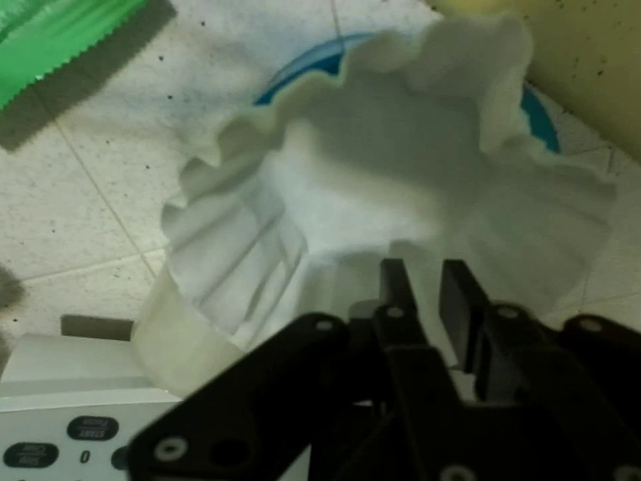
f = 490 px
In this image, is the white pleated cupcake liner at (x=370, y=167) over 0.1 m away from the camera? -> Yep
Could you estimate how far the spot at pixel (x=166, y=51) is from the camera in metres? -> 0.169 m
Find the distance between the spot at pixel (x=149, y=53) and the camera. Answer in metres. -> 0.169 m
how far past the spot at pixel (x=190, y=47) is the spot at pixel (x=137, y=256), depth-wise
Answer in metres. -> 0.060 m
quick check: the spot at pixel (x=499, y=255) or the spot at pixel (x=173, y=182) closer to cam? -> The spot at pixel (x=499, y=255)
The spot at pixel (x=587, y=39) — depth in metres? -> 0.174 m
